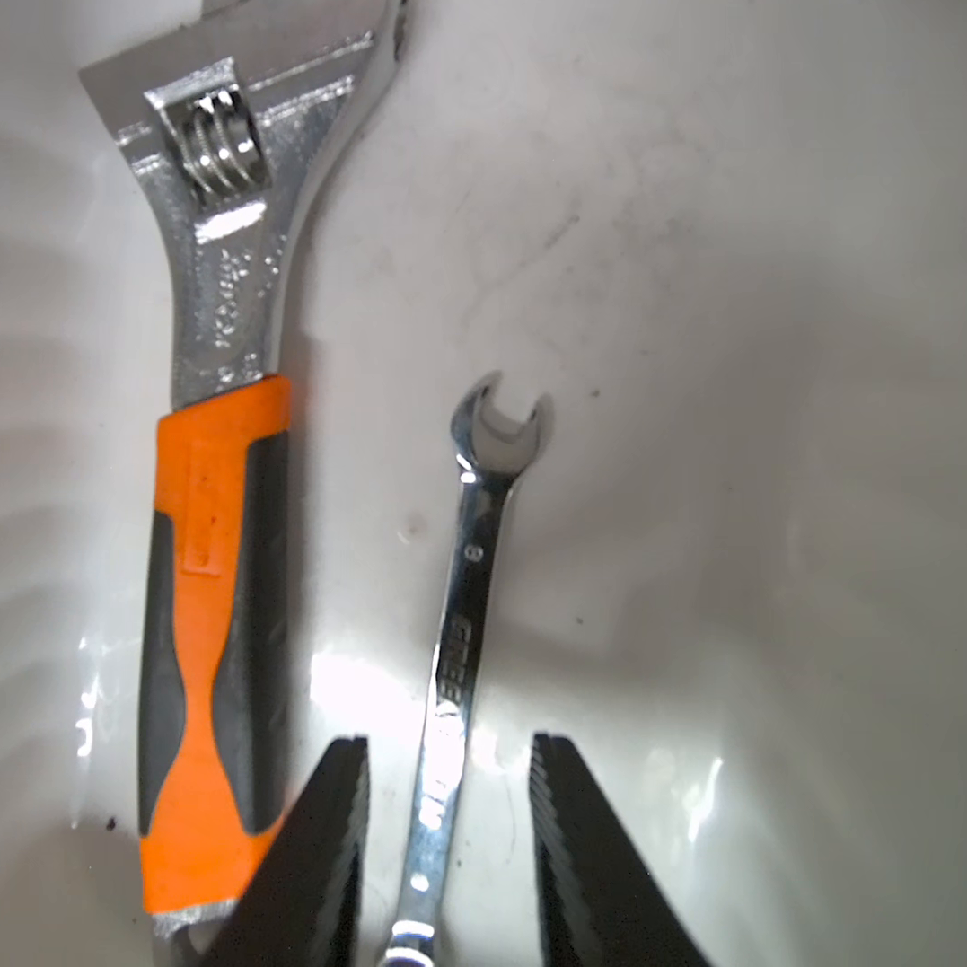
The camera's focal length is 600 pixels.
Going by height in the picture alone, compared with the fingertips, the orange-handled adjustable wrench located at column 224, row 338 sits higher.
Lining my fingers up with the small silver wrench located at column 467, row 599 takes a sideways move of 0.004 metres right.
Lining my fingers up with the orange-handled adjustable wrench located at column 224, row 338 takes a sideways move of 0.039 metres left.
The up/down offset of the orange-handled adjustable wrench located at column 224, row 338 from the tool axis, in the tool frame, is 0.053 metres up.
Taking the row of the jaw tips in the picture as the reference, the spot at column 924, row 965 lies below it.
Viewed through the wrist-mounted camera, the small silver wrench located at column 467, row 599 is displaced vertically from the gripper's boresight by 0.009 metres up.
